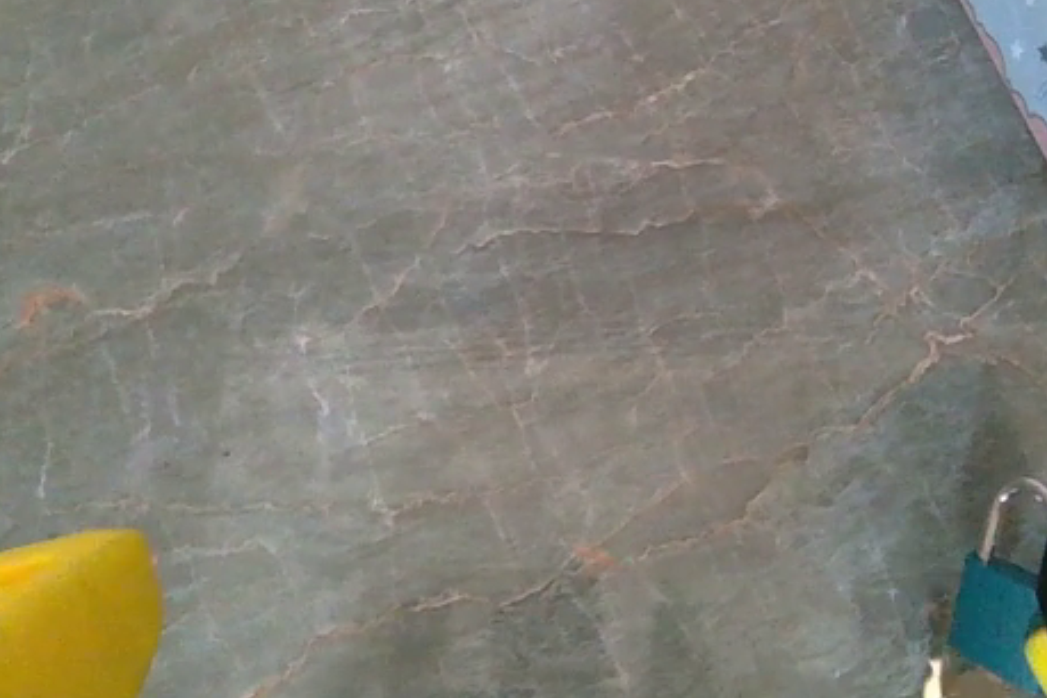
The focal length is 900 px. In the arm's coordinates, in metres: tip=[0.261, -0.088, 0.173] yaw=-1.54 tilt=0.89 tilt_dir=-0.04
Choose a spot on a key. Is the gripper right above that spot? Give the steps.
Key: pixel (963, 690)
Where the gripper would land: (552, 603)
Error right in the image ~ 0.110 m
Error up in the image ~ -0.021 m
Image right, in the arm's axes = (cos(yaw), sin(yaw)) = (cos(-1.54), sin(-1.54)) = (0.031, -1.000)
Image up, in the arm's axes = (-sin(yaw), cos(yaw)) = (1.000, 0.031)
Move = error right * image right + error up * image up = 0.110 * (0.031, -1.000) + (-0.021) * (1.000, 0.031) = (-0.018, -0.111) m
New position = tip + move = (0.261, -0.088) + (-0.018, -0.111) = (0.243, -0.199) m
Distance to move = sqrt((-0.018)**2 + (-0.111)**2) = 0.112 m
Lined up (within 0.02 m)? 0.112 >= 0.02, so no
